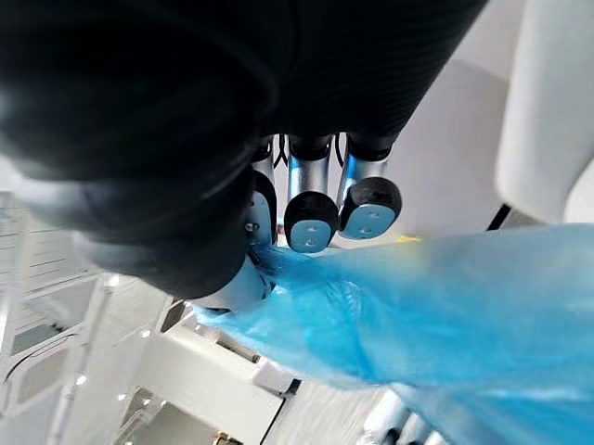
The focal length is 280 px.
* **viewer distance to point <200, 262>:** 2.8 inches.
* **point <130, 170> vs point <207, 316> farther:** Point <207, 316>.
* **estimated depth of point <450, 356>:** 3.5 inches.
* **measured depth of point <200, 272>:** 3.0 inches.
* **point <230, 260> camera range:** 3.2 inches.
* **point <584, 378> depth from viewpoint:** 3.2 inches.
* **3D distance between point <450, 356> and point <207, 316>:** 3.3 inches.
